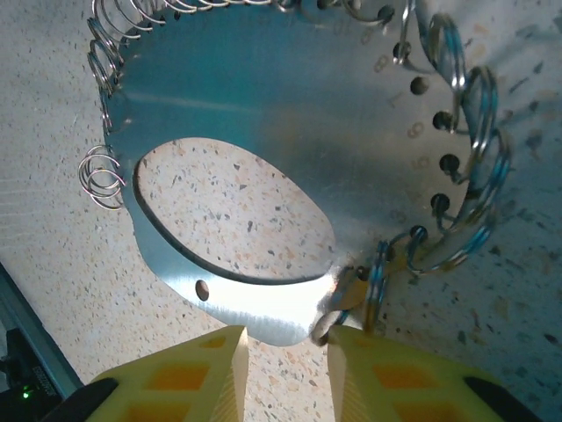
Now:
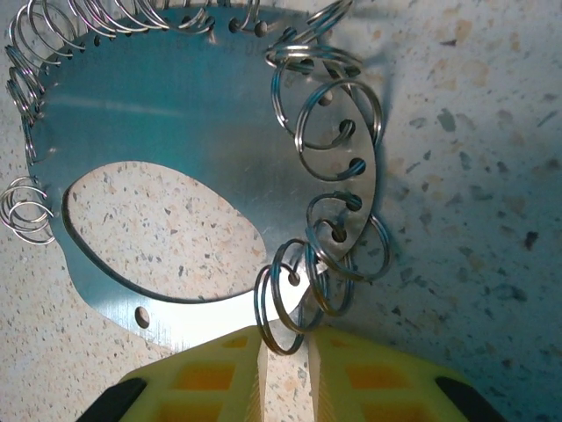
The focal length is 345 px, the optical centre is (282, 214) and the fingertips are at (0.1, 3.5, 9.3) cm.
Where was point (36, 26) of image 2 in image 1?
[118, 0]
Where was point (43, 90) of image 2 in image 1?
[122, 61]
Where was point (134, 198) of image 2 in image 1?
[203, 157]
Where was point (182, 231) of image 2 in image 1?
[251, 201]
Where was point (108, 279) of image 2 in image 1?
[171, 248]
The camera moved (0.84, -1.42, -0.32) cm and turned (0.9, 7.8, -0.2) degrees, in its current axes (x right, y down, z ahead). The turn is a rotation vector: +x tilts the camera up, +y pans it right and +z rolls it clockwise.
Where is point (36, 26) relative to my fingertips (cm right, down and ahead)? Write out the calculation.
Match in image 1: (118, 0)
Lens distortion: small
With the camera's turn undone = (118, 0) rotated by (-0.9, -7.8, 0.2) degrees = (59, -10)
Shift in y = -10 − 26 = -36 px
Pixels from centre = -10 − 214 = -224 px
Depth = (focal length × move down − pixels from centre × move ahead) ÷ shift = (345 × (-1.42) − (-224) × (-0.32)) ÷ (-36) = (-489.9 − 71.68) ÷ (-36) = -561.58 ÷ (-36) = 15.6 cm
Right of the camera ≈ -11.3 cm
Down from the camera ≈ -8.6 cm
Offset = (right, down, depth) − fingertips = (-11.3, -8.6, 15.6) − (0.1, 3.5, 9.3) = (-11.4, -12.1, 6.3) cm
If I closed now, would that point be between the fingertips? no
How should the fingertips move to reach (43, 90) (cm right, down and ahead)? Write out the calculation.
Match in image 1: (122, 61)
Lens distortion: small
With the camera's turn undone = (122, 61) rotated by (-0.9, -7.8, 0.2) degrees = (63, 55)
Shift in y = 55 − 90 = -35 px
Pixels from centre = 55 − 214 = -159 px
Depth = (focal length × move down − pixels from centre × move ahead) ÷ shift = (345 × (-1.42) − (-159) × (-0.32)) ÷ (-35) = (-489.9 − 50.88) ÷ (-35) = -540.78 ÷ (-35) = 15.5 cm
Right of the camera ≈ -10.9 cm
Down from the camera ≈ -5.7 cm
Offset = (right, down, depth) − fingertips = (-10.9, -5.7, 15.5) − (0.1, 3.5, 9.3) = (-11.0, -9.2, 6.2) cm
If I closed now, would that point be between the fingertips? no
